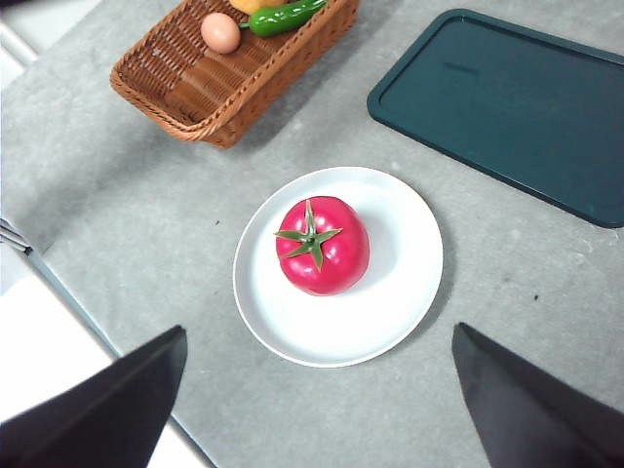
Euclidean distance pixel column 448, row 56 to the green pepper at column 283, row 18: 7.6 inches
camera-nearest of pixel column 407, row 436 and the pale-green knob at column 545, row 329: Not in view
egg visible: Yes
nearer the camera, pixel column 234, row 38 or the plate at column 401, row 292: The plate at column 401, row 292
